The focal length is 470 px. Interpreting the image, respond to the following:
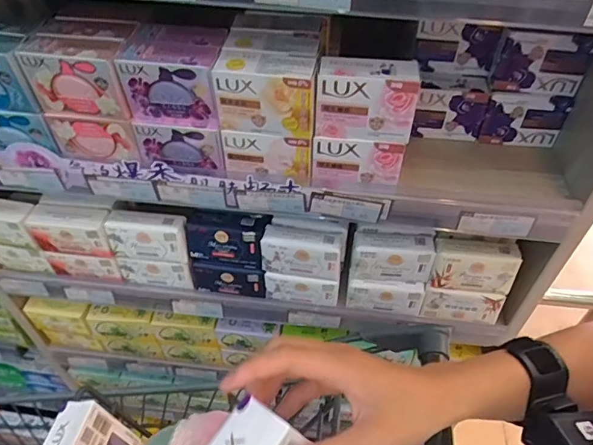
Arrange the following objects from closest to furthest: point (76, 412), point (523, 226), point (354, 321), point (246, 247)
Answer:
point (76, 412), point (523, 226), point (246, 247), point (354, 321)

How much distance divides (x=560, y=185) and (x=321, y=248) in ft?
0.927

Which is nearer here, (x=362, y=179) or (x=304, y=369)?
(x=304, y=369)

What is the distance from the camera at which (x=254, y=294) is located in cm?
65.6

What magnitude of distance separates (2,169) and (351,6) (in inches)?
16.74

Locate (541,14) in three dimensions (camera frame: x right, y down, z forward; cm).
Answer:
(19.0, -16.1, 35.5)

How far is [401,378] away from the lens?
294mm

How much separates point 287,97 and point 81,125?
8.71 inches

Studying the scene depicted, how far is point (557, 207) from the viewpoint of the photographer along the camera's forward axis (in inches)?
18.88

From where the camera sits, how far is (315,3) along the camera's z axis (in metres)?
0.355

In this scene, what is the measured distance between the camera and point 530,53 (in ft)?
1.651

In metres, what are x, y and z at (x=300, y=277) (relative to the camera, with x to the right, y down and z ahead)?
(0.006, 0.074, 0.621)

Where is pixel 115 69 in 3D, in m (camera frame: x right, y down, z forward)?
(-0.164, -0.139, 0.429)

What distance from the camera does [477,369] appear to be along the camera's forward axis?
325 mm

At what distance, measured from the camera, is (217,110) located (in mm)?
445

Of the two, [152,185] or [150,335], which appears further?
[150,335]

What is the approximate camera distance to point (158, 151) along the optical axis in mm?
491

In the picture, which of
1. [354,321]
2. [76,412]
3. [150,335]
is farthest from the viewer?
[150,335]

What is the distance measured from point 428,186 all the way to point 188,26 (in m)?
0.296

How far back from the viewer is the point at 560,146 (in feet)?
1.826

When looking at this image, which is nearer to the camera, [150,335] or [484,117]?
[484,117]

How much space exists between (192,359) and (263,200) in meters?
0.443

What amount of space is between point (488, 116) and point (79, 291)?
2.022 feet
